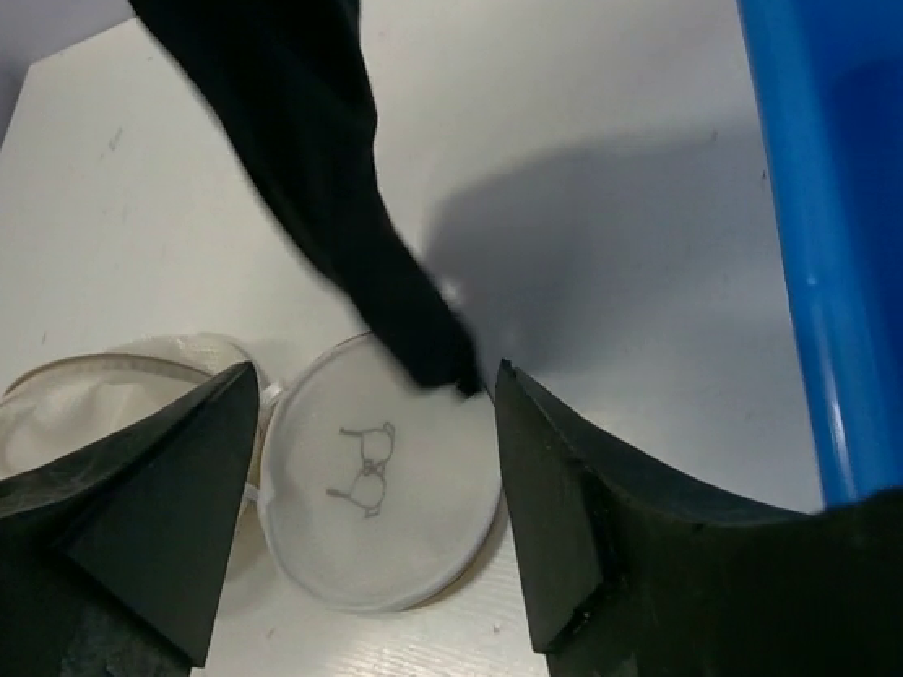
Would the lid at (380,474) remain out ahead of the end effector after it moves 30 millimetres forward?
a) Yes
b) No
a) Yes
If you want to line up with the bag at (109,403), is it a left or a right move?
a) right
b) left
b) left
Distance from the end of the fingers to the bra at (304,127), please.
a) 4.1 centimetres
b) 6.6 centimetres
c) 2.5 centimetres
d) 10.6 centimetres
d) 10.6 centimetres
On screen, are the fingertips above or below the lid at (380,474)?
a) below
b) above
b) above
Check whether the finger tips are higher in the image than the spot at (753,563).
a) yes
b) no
a) yes
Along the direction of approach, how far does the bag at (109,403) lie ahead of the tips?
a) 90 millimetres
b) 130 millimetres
b) 130 millimetres
